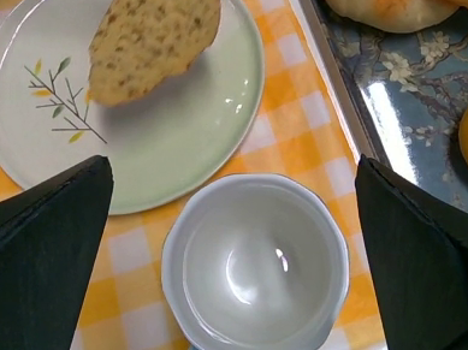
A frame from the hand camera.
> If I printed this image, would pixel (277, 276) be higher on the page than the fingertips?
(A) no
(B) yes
A
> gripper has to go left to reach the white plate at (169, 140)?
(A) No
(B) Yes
B
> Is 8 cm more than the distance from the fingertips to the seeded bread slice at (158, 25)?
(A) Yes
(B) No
B
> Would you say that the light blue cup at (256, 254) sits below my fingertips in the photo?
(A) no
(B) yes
B
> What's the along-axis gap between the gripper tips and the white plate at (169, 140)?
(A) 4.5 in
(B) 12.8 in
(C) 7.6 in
A
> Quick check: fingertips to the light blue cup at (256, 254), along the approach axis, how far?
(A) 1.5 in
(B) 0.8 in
B
